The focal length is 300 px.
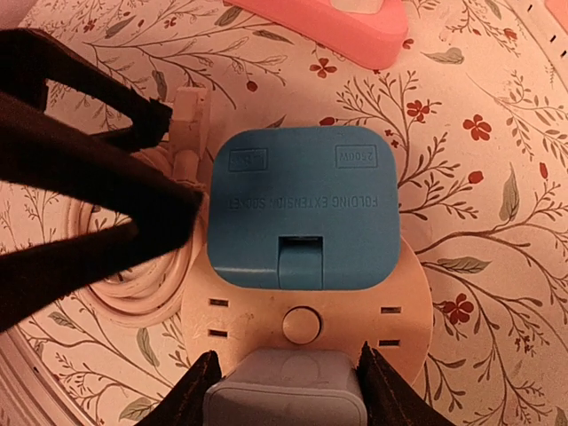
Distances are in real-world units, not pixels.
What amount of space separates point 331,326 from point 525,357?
4.53 inches

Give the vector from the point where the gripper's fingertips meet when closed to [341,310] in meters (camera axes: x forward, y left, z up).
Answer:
(0.009, -0.018, 0.017)

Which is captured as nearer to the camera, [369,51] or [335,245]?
[335,245]

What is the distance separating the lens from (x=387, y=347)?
9.9 cm

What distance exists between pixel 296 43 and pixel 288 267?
13.9 centimetres

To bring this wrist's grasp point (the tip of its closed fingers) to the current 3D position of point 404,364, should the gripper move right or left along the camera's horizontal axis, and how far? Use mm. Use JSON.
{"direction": "right", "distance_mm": 43}

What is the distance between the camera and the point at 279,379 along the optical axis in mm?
71

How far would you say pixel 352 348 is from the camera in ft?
0.33

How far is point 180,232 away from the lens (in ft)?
0.23

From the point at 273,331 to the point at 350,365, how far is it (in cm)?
3.1

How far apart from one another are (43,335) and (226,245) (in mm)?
183

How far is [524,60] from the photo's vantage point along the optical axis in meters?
0.14

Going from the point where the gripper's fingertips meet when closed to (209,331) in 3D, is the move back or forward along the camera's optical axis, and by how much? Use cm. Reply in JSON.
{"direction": "forward", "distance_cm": 1.8}

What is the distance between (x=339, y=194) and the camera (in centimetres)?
9.7

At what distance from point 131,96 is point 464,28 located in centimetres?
19.9

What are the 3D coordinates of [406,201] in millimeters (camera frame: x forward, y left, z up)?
(137, -58, 5)

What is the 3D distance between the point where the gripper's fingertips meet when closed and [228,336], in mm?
28

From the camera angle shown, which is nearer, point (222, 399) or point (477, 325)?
point (222, 399)

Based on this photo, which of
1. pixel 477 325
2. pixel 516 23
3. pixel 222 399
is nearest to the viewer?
pixel 222 399

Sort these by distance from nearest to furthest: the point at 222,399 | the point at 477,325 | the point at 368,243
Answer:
the point at 222,399 → the point at 368,243 → the point at 477,325

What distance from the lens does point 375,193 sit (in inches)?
3.74

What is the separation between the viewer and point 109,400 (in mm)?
140

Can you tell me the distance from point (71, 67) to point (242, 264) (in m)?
0.10

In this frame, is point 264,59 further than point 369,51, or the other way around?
point 264,59

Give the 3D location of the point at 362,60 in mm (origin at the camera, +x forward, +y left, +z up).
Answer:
(146, -42, 81)

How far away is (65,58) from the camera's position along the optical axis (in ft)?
0.28

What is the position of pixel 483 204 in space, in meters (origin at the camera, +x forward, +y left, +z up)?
(0.130, -0.099, 0.003)
